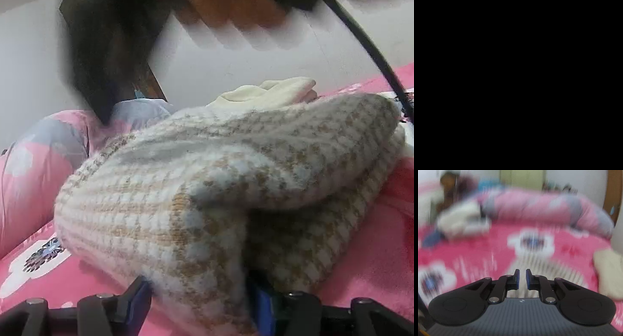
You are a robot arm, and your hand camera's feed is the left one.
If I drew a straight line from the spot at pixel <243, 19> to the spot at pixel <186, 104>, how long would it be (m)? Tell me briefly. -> Around 2.12 meters.
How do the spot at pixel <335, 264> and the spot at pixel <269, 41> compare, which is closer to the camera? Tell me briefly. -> The spot at pixel <335, 264>, I think.
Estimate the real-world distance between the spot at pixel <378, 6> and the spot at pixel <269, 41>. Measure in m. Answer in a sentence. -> The distance is about 0.61 meters.
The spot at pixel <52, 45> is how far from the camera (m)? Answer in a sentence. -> I'd estimate 2.73 meters.
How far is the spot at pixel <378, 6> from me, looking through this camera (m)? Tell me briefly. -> 1.06 meters or so.
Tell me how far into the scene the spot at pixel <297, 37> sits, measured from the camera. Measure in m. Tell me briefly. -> Somewhere near 1.40 meters.
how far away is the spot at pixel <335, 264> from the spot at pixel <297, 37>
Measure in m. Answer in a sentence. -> My estimate is 1.47 meters.
